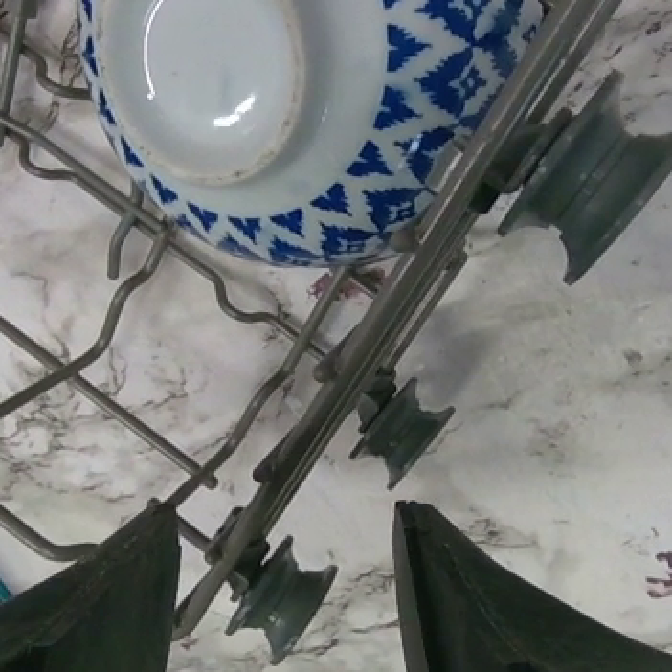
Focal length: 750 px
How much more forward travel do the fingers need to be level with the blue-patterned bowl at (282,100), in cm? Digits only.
6.3
